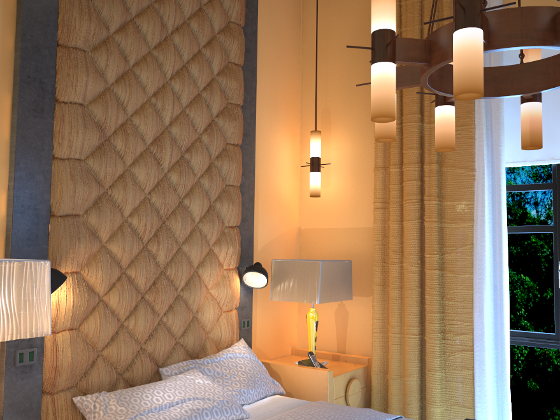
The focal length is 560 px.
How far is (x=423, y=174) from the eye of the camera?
4.09 metres

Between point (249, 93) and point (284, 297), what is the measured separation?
5.01 feet

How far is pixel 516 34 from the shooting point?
1.83 m

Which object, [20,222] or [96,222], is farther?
[96,222]

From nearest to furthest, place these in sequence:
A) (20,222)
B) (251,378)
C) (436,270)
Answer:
(20,222), (251,378), (436,270)

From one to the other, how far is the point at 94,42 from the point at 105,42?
0.07m

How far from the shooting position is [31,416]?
8.85ft

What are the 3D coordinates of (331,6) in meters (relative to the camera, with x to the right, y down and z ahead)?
(0.44, -1.72, 4.81)

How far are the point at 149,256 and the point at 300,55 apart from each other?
97.9 inches

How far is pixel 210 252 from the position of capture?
377 cm

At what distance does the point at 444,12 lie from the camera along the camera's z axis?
4050 mm

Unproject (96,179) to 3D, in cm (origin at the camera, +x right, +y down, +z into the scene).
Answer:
(-99, -17, 305)

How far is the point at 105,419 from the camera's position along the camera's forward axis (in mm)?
2716

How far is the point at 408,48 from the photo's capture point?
204cm

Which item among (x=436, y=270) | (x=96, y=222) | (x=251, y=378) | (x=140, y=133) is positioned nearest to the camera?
(x=96, y=222)

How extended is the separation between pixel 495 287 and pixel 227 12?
2.66 meters

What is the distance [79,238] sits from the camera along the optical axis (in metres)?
2.89

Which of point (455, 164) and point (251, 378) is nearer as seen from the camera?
point (251, 378)

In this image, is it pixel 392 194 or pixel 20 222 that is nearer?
pixel 20 222

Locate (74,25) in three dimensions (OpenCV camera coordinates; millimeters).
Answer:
(-1065, -955, 2925)

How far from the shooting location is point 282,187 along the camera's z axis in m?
4.64

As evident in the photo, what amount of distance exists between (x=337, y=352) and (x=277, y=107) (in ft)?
6.71

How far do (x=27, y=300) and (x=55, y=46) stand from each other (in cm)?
141
